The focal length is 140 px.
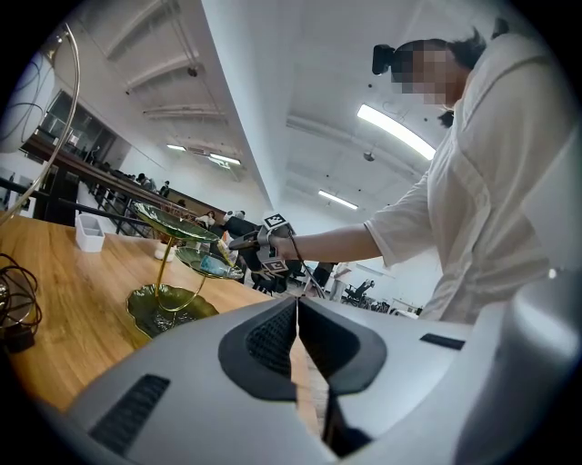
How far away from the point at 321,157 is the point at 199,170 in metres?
4.728

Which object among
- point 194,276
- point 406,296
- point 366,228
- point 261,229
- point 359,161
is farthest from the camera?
point 406,296

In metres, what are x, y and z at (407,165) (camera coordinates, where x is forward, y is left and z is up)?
(2.218, -2.410, 1.383)

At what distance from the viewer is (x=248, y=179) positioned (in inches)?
193.01

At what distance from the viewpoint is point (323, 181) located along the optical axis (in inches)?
160.57

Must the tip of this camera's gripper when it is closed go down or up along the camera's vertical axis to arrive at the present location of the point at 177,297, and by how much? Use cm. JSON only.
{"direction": "down", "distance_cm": 14.8}

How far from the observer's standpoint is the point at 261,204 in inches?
193.70

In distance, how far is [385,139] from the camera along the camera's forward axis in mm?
2010

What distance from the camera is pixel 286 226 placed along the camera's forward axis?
38.8cm

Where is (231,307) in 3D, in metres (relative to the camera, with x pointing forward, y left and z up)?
(0.466, 0.236, -0.294)

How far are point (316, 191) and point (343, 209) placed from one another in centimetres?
121.7

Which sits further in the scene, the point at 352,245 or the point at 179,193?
the point at 179,193

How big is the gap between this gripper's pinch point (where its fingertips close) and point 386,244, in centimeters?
26.9

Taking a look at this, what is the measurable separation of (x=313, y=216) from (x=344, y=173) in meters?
1.948

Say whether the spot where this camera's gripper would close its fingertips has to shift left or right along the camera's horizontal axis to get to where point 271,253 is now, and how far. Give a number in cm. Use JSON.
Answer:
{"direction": "left", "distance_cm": 6.2}

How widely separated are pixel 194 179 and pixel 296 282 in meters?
5.571

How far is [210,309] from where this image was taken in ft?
1.169

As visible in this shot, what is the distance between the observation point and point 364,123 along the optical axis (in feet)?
6.255

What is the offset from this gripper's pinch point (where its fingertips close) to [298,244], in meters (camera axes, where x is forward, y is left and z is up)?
(0.247, -0.008, 0.019)

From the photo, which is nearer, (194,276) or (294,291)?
(194,276)

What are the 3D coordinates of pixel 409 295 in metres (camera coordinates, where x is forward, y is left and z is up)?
(3.619, -4.008, -2.205)

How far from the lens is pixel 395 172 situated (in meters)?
2.423

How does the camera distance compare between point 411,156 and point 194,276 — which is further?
point 411,156

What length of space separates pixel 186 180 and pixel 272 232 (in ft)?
20.553

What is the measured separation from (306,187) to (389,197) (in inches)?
109.03

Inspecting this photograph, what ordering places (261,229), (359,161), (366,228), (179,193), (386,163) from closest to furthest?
(366,228), (261,229), (386,163), (359,161), (179,193)

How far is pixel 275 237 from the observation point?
377mm
